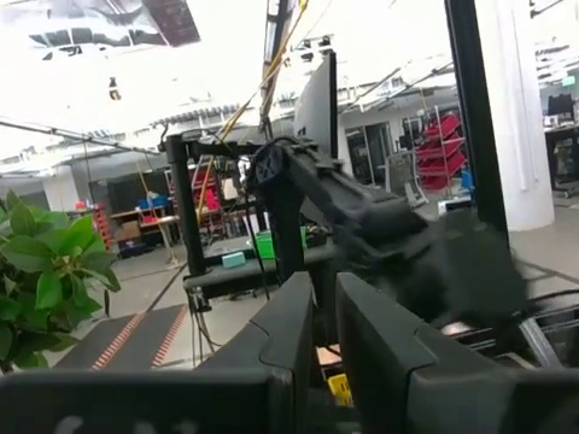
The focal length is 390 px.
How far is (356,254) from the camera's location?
1.065 ft

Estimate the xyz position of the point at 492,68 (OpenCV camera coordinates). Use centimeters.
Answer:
(160.7, -117.8, 307.5)

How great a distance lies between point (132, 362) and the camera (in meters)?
2.778

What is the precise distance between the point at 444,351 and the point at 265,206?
0.506 m

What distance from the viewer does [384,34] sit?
13.146 feet

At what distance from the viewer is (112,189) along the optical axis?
4.507 meters

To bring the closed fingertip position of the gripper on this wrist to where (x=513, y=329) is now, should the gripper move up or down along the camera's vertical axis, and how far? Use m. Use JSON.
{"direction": "down", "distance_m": 0.165}

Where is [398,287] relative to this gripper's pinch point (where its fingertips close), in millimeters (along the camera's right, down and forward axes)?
(74, 34, 188)

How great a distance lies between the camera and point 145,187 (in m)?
4.561

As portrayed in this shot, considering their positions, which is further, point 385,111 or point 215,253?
point 385,111

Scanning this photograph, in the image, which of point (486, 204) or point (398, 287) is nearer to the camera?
point (398, 287)

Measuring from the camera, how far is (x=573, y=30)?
370.8 cm

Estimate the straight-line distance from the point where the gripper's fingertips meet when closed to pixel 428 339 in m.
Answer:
0.045

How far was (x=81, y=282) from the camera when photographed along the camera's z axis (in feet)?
1.094

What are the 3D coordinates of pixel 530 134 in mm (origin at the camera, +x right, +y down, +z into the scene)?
(1878, -644, 3031)

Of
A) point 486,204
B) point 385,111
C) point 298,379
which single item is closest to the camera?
point 298,379

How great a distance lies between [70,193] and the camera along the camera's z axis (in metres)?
4.429

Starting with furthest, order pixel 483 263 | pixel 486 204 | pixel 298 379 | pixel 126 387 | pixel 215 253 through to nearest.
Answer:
pixel 215 253, pixel 486 204, pixel 483 263, pixel 298 379, pixel 126 387

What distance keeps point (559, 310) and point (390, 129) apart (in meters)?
3.799

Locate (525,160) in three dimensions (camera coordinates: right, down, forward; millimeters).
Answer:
(1839, -437, 3031)

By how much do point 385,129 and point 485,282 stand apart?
418.8 centimetres

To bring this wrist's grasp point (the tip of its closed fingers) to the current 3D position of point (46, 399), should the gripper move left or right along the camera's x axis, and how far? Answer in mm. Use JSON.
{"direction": "left", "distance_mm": 31}

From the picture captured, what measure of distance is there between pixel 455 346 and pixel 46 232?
341 mm

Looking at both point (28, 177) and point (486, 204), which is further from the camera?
point (28, 177)

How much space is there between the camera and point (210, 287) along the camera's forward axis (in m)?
1.030

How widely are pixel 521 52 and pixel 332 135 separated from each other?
112.00 inches

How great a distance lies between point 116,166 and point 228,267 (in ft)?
12.891
